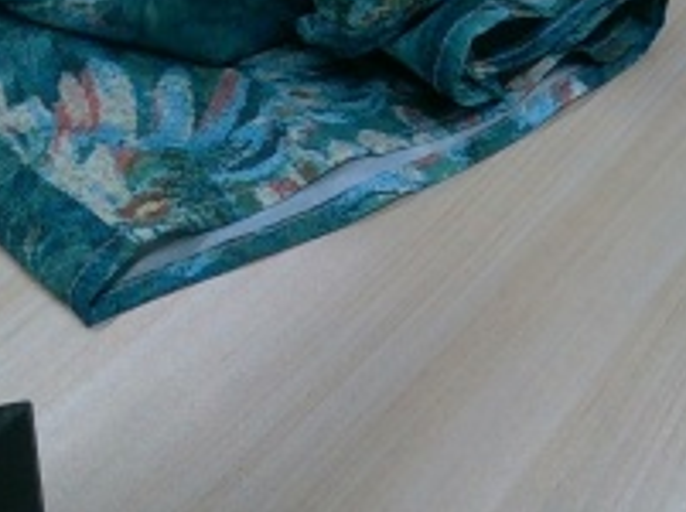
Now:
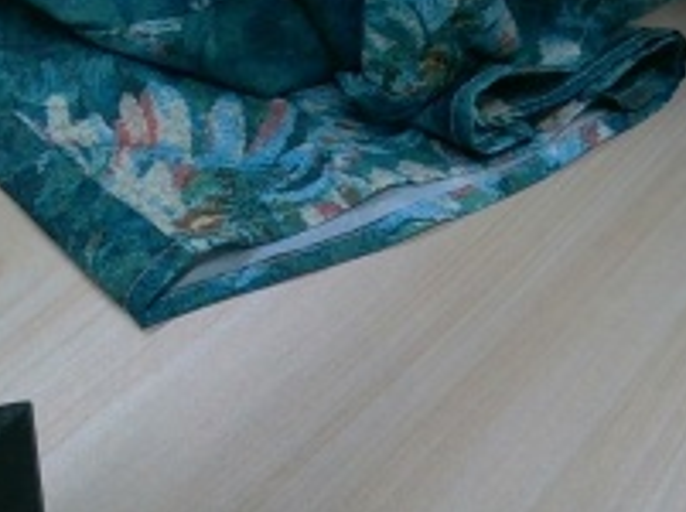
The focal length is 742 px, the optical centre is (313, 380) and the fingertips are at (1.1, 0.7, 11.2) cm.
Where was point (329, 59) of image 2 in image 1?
[280, 11]
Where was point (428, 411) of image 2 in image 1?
[385, 407]
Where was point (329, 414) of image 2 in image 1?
[281, 414]
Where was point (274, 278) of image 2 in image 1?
[227, 264]
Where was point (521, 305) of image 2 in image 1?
[487, 285]
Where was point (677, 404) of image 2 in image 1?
[652, 392]
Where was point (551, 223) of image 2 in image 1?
[520, 195]
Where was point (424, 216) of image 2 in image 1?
[387, 189]
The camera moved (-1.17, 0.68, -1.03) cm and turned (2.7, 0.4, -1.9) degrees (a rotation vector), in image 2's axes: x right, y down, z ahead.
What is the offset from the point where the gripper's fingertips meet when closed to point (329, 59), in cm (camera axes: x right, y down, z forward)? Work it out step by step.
Same point in image 1: (280, 11)
Lens distortion: small
With the camera's turn undone = (280, 11) rotated by (-2.7, -0.4, 1.9) degrees = (287, 53)
Parallax in x = 287 - 329 = -42 px
Pixels from centre = 287 - 313 = -26 px
Depth = (focal length · move right - pixels from centre · move ahead) / parallax = (742 · (-1.17) - (-26) · (-1.03)) / (-42) = (-868.14 - 26.78) / (-42) = -894.92 / (-42) = 21.3 cm
Right of the camera = (x - centre x) · depth / focal length = (329 - 313) · 21.3 / 742 = 0.5 cm
Down from the camera = (y - centre y) · depth / focal length = (59 - 380) · 21.3 / 742 = -9.2 cm
From the fingertips = (right, down, depth) - fingertips = (0.5, -9.2, 21.3) - (1.1, 0.7, 11.2) = (-0.6, -9.9, 10.1) cm
Would closing now pinch that exact spot? no
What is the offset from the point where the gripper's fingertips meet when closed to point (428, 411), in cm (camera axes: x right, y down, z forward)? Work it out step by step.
Same point in image 1: (385, 407)
Lens distortion: small
With the camera's turn undone = (385, 407) rotated by (-2.7, -0.4, 1.9) degrees = (378, 444)
Parallax in x = 378 - 428 = -50 px
Pixels from centre = 378 - 313 = 65 px
Depth = (focal length · move right - pixels from centre · move ahead) / parallax = (742 · (-1.17) - 65 · (-1.03)) / (-50) = (-868.14 - (-66.95)) / (-50) = -801.19 / (-50) = 16.0 cm
Right of the camera = (x - centre x) · depth / focal length = (428 - 313) · 16.0 / 742 = 2.5 cm
Down from the camera = (y - centre y) · depth / focal length = (411 - 380) · 16.0 / 742 = 0.7 cm
From the fingertips = (right, down, depth) - fingertips = (2.5, 0.7, 16.0) - (1.1, 0.7, 11.2) = (1.4, 0.0, 4.8) cm
Would closing now pinch that exact spot? no
